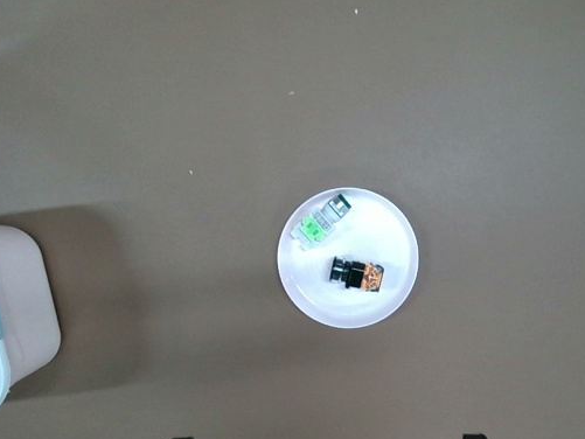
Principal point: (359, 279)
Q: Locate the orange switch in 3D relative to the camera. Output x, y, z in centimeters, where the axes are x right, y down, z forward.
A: (-0.1, -0.6, 58.4)
